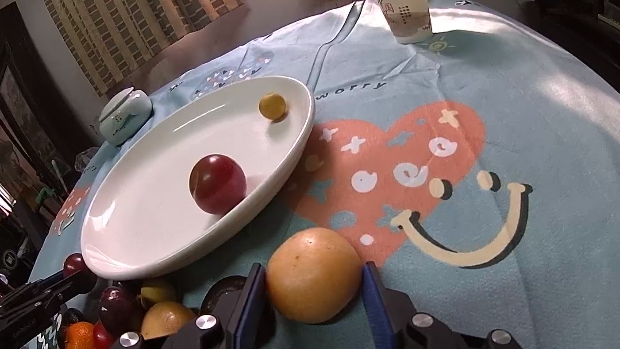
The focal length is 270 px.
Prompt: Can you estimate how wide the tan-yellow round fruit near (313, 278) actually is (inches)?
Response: Close to 1.7 inches.

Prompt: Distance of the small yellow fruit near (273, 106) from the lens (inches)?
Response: The small yellow fruit near (273, 106) sits about 9.3 inches away.

